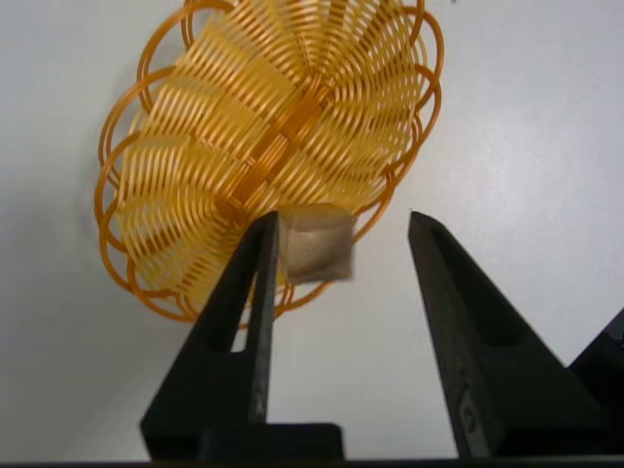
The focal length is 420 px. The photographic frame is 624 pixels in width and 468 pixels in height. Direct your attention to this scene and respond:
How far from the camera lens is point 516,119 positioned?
238 millimetres

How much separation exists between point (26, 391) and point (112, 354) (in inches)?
2.06

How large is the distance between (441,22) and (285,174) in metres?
0.12

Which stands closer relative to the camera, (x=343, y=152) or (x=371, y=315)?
(x=343, y=152)

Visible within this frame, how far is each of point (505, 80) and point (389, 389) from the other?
7.43 inches

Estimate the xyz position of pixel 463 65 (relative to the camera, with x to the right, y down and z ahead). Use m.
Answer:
(0.085, -0.094, 0.234)

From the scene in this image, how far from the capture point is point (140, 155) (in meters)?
0.19

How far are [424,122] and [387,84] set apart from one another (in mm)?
37

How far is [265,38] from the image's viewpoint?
0.655 ft

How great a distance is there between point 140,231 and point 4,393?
136mm

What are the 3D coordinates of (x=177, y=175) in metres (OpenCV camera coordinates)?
(-0.066, -0.029, 0.203)

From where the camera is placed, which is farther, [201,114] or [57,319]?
[57,319]

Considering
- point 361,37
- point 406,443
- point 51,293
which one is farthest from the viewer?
point 406,443

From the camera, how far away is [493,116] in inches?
9.32

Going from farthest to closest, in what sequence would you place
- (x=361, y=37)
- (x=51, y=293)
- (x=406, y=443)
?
1. (x=406, y=443)
2. (x=51, y=293)
3. (x=361, y=37)

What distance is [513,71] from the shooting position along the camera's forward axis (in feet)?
0.77

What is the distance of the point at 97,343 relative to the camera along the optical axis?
232 millimetres

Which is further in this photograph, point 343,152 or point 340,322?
point 340,322

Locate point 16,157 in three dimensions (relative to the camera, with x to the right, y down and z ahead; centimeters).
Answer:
(-16.0, -4.1, 22.4)

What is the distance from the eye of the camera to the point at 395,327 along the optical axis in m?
0.24

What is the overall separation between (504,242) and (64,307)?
0.25m

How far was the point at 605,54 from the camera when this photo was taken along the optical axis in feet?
0.78

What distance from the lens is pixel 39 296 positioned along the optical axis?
22.9cm
